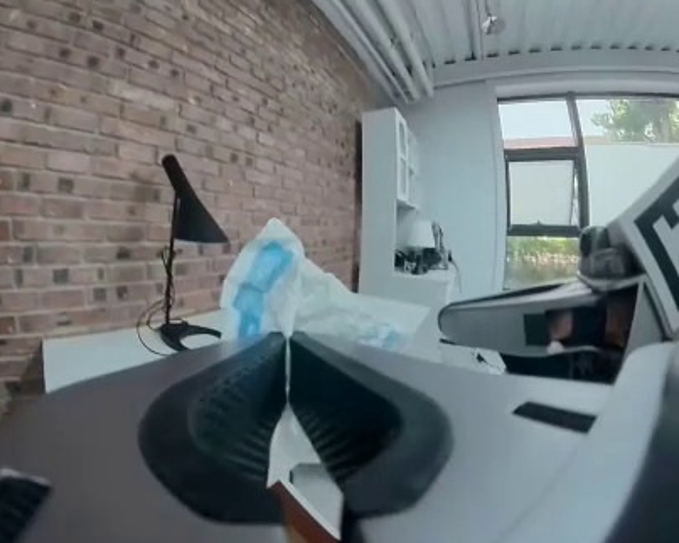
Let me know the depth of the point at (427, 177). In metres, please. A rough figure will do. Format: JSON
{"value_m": 2.8}
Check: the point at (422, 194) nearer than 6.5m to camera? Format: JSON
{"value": true}
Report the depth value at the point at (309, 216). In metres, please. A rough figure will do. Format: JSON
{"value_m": 1.3}
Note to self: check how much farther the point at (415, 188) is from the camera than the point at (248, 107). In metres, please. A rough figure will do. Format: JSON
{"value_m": 1.4}
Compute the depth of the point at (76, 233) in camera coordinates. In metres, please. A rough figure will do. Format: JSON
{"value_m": 0.4}
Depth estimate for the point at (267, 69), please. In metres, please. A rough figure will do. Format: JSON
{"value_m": 0.9}
